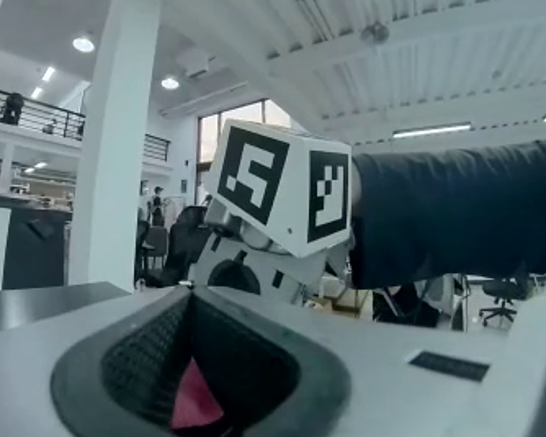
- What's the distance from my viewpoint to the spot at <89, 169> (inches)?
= 32.5
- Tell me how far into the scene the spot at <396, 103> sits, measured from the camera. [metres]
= 3.470
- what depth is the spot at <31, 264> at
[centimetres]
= 86.9
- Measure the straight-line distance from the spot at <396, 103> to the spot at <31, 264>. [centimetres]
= 443.1
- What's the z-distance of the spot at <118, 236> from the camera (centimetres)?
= 90.5
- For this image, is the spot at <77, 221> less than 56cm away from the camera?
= Nope.
